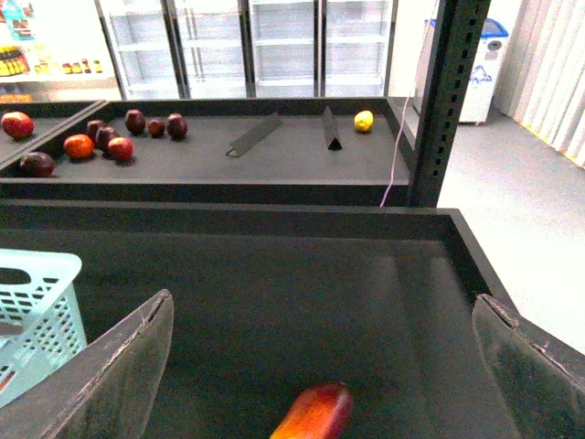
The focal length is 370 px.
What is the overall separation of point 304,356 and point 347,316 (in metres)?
0.11

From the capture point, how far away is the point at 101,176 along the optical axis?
3.507 feet

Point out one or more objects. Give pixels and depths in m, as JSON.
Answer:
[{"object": "mango-shaped fruit", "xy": [315, 414], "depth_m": 0.435}]

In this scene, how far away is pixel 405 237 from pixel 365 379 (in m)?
0.37

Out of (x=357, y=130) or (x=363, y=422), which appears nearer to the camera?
(x=363, y=422)

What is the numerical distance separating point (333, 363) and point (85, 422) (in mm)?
518

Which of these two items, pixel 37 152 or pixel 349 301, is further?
pixel 37 152

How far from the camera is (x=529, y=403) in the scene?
3.10 inches

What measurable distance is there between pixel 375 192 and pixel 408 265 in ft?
0.69

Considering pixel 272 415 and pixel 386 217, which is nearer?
pixel 272 415

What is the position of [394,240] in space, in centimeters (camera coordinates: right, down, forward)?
(22.3, 3.8, 79.8)

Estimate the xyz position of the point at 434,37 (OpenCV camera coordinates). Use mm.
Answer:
(258, -338, 657)

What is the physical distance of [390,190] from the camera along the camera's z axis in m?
0.86

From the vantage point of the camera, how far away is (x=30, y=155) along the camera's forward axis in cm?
103.6

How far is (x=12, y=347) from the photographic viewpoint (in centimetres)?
40.0

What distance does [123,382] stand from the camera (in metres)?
0.07

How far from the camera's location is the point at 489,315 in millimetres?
92

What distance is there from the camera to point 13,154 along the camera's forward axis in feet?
3.49
